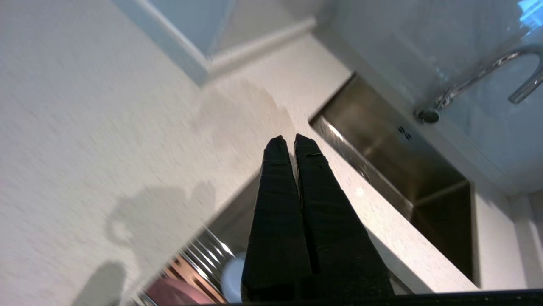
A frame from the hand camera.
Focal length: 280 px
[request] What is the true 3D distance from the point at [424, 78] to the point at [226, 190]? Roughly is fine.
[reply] 30 inches
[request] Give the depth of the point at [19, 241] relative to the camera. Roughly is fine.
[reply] 10 inches
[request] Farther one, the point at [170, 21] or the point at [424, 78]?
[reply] the point at [424, 78]
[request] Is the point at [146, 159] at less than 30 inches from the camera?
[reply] yes
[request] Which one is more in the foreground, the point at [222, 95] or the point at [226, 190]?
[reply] the point at [226, 190]
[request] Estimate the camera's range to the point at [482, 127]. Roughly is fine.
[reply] 33 inches
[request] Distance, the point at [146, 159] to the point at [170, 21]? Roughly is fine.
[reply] 9 inches
